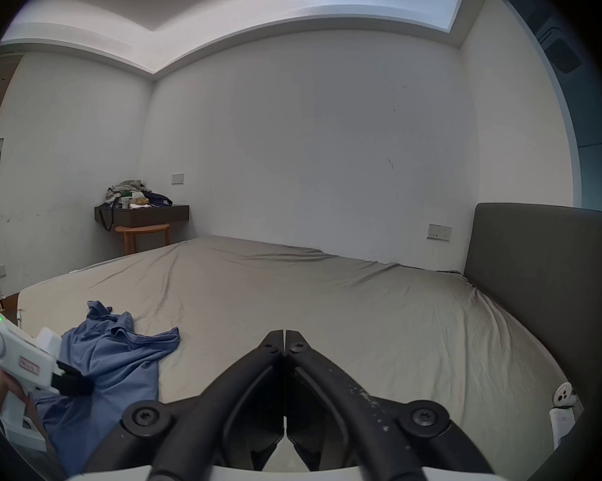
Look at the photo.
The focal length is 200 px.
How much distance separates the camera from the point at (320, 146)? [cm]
127.2 cm
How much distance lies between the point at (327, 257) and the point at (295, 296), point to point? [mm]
587 mm
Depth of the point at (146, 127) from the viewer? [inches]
66.3 in
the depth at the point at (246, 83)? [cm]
131.5 cm
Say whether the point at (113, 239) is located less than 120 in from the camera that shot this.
yes
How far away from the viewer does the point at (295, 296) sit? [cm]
71.6 cm
